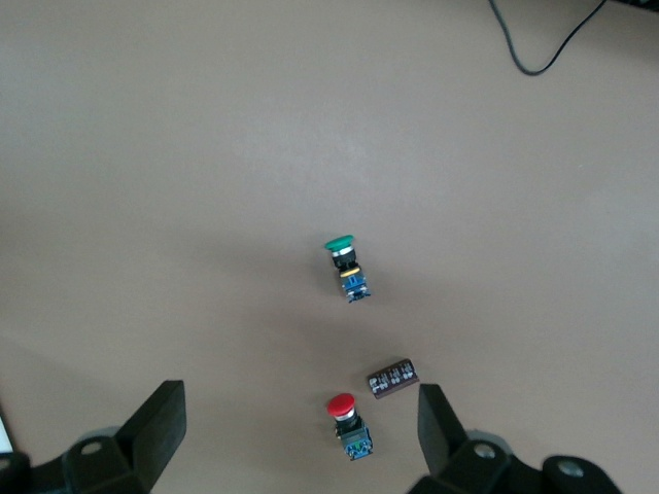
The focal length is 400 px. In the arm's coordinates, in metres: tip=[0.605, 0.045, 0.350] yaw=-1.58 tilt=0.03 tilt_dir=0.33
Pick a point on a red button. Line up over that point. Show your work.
Red button: pixel (342, 403)
Going straight down, the gripper lands at: (324, 271)
Error right in the image ≈ 0.021 m
Error up in the image ≈ -0.170 m
Image right, in the arm's axes = (cos(yaw), sin(yaw)) = (cos(-1.58), sin(-1.58)) = (-0.009, -1.000)
Image up, in the arm's axes = (-sin(yaw), cos(yaw)) = (1.000, -0.009)
Move = error right × image right + error up × image up = 0.021 × (-0.009, -1.000) + (-0.170) × (1.000, -0.009) = (-0.170, -0.019) m
Goal = tip + move = (0.605, 0.045) + (-0.170, -0.019) = (0.435, 0.026) m
Length of the move = √((-0.170)² + (-0.019)²) = 0.171 m
Lined up before moving (within 0.02 m)? 0.171 ≥ 0.02, so no
